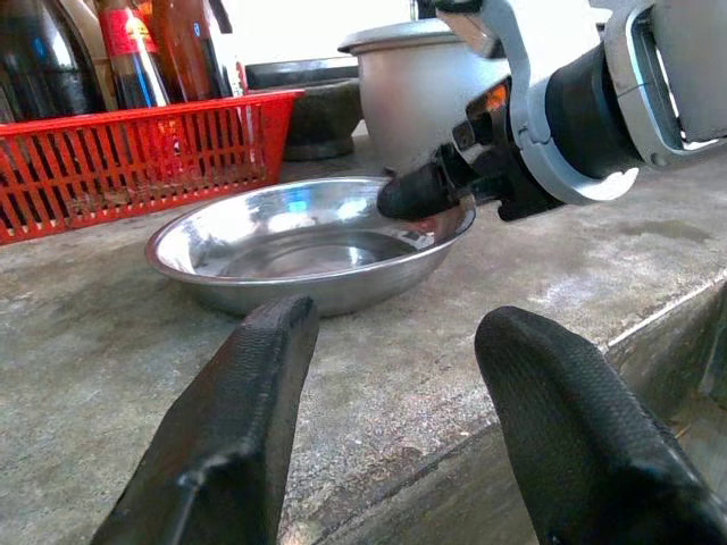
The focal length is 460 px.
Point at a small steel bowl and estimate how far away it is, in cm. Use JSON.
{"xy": [314, 237], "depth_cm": 29.2}
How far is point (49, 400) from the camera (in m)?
0.166
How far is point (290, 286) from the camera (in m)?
0.174
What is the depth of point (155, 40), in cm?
39.0
